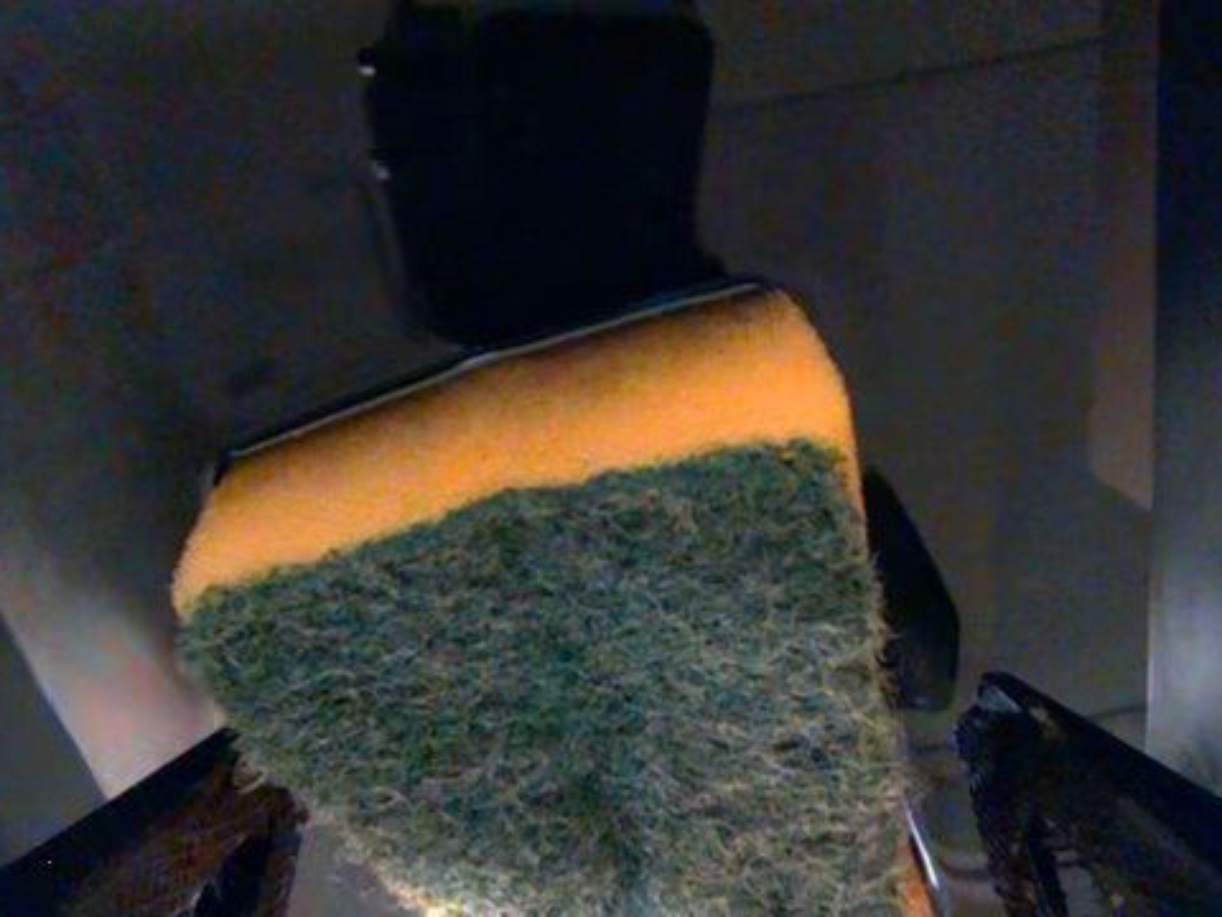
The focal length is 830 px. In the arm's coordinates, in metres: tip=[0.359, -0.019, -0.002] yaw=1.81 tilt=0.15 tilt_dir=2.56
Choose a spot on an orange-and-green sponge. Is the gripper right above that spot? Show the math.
Orange-and-green sponge: pixel (568, 612)
Where the gripper would land: (611, 758)
Gap right in the picture ~ -0.005 m
Gap up in the picture ~ 0.030 m
Picture right, in the arm's axes = (cos(yaw), sin(yaw)) = (cos(1.81), sin(1.81)) = (-0.237, 0.972)
Picture up, in the arm's axes = (-sin(yaw), cos(yaw)) = (-0.972, -0.237)
Move = gap right * picture right + gap up * picture up = -0.005 * (-0.237, 0.972) + 0.030 * (-0.972, -0.237) = (-0.028, -0.012) m
Goal = tip + move = (0.359, -0.019) + (-0.028, -0.012) = (0.331, -0.031) m
Length of the move = sqrt((-0.028)**2 + (-0.012)**2) = 0.030 m
Lined up (within 0.02 m)? 0.030 >= 0.02, so no
